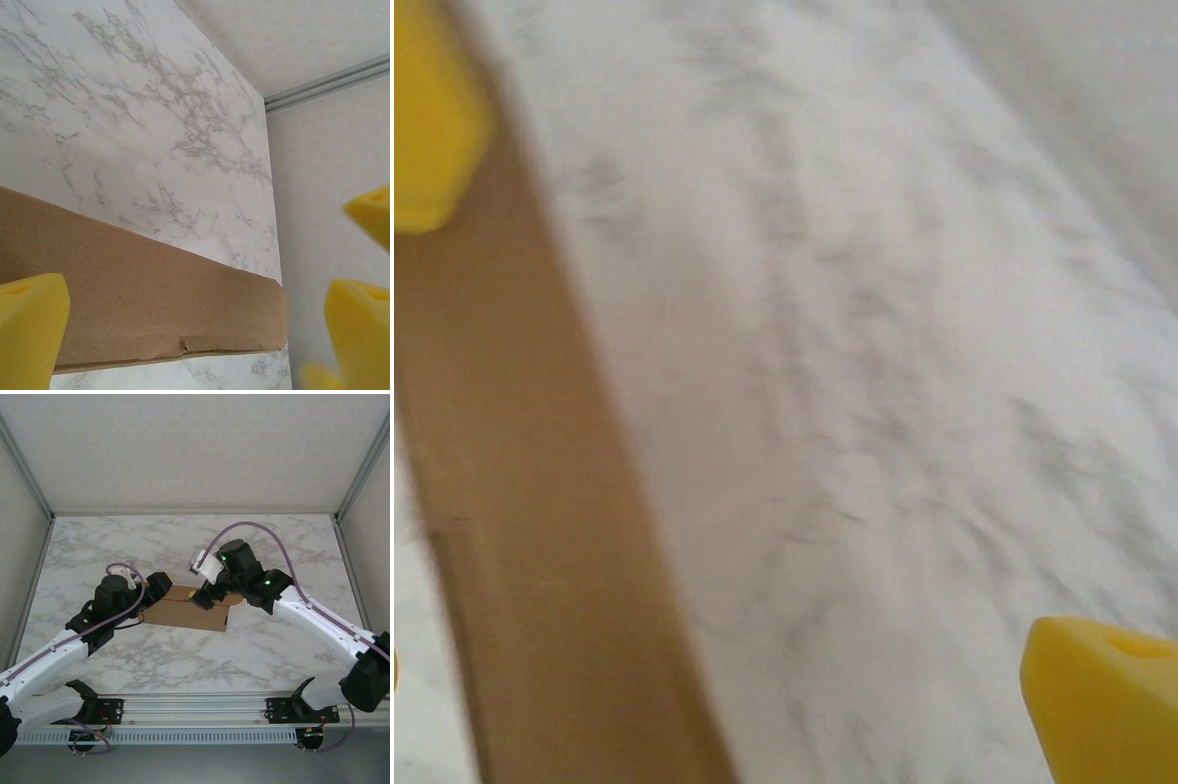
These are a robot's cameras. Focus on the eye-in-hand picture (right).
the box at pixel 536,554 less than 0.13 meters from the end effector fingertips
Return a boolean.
true
